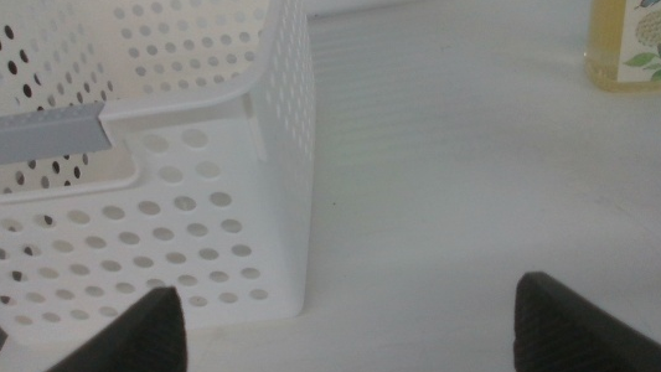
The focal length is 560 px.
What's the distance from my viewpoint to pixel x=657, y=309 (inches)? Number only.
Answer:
9.9
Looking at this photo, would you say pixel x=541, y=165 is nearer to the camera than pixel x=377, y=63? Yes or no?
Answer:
Yes
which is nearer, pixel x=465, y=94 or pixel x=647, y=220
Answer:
pixel x=647, y=220
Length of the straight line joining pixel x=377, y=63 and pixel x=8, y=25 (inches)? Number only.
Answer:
11.3
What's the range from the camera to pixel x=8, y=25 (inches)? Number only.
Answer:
13.1
